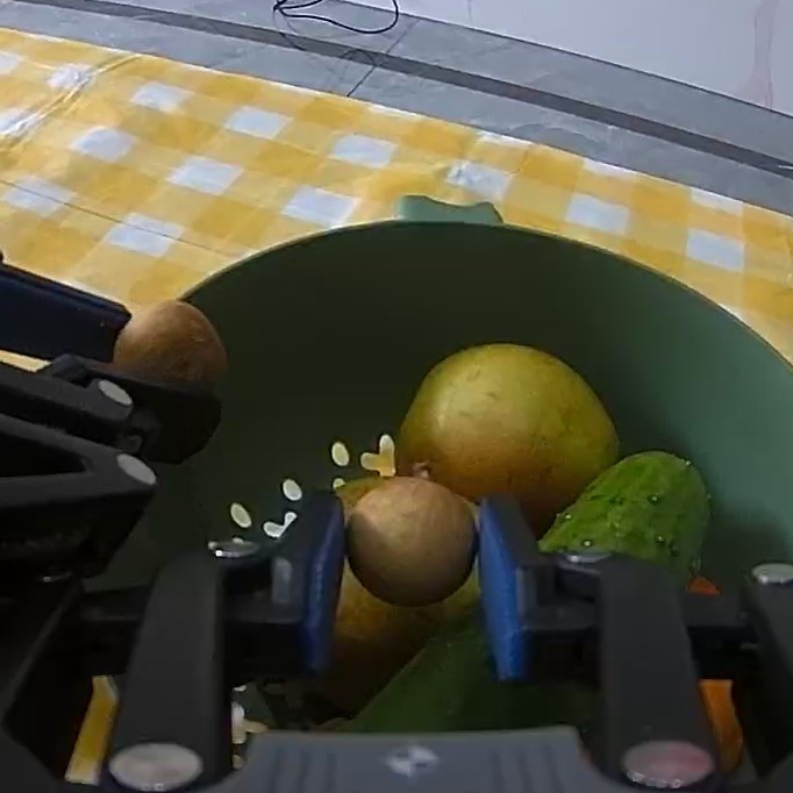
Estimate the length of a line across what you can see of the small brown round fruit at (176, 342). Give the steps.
Physical size ≈ 2.5 cm
Endpoints: (119, 334), (225, 350)
Apparent size = √((225 − 119)² + (350 − 334)²) = 107 px
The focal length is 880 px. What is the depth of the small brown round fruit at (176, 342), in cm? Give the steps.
Depth = focal length × physical size ÷ apparent size = 880 × 2.5 ÷ 107 = 20.6 cm
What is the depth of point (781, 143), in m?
1.446
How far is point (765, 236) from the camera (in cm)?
43.6
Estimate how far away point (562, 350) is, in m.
0.272
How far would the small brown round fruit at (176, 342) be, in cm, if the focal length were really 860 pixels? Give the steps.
Depth = focal length × physical size ÷ apparent size = 860 × 2.5 ÷ 107 = 20.1 cm
